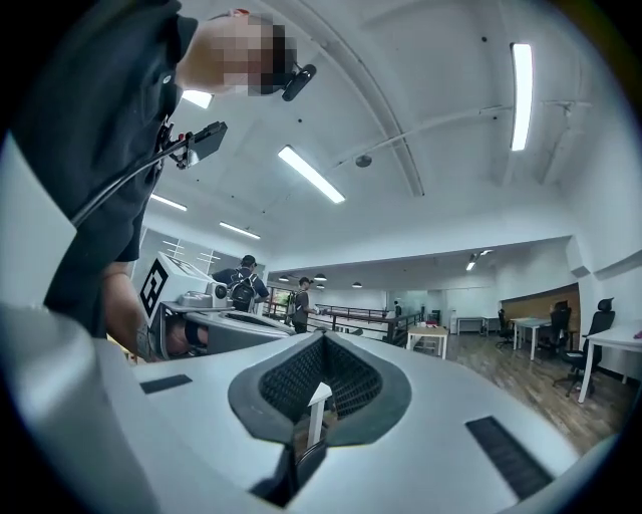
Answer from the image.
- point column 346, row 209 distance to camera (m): 3.84
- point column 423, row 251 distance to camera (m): 2.42
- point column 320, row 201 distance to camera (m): 3.78
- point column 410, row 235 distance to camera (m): 2.66
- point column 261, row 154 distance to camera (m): 2.47
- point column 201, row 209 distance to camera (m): 3.95
